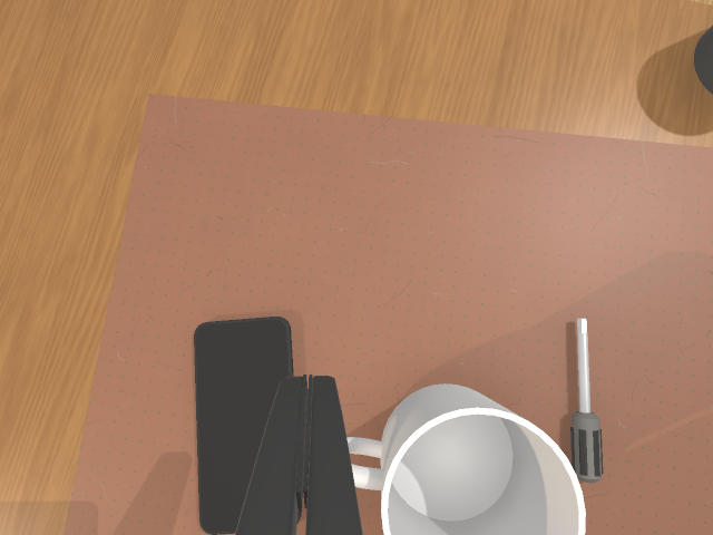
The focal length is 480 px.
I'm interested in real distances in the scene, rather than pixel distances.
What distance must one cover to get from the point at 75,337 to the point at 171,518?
0.146 metres

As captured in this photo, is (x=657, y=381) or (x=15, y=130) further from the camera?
(x=15, y=130)

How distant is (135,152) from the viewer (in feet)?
1.208

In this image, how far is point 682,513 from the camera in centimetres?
31.4

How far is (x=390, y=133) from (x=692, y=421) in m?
0.288

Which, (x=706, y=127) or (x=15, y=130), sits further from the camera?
(x=15, y=130)

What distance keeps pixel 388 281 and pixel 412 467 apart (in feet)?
0.418

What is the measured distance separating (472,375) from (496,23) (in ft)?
0.871

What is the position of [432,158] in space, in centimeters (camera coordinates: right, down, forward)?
(5.7, -8.1, 35.6)

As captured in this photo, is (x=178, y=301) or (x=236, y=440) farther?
(x=178, y=301)

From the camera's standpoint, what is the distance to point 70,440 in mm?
340

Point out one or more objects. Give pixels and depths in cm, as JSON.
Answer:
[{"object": "phone", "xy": [234, 408], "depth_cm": 32.9}, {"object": "mug", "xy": [468, 469], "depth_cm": 32.1}, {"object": "screwdriver", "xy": [585, 419], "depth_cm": 30.9}]

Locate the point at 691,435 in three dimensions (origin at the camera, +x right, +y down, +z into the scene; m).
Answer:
(0.224, 0.112, 0.321)

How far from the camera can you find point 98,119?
374mm

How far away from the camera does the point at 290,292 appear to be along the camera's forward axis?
1.139 feet

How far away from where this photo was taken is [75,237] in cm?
36.1

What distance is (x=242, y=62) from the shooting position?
1.229ft

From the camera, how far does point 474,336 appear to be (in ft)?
1.104
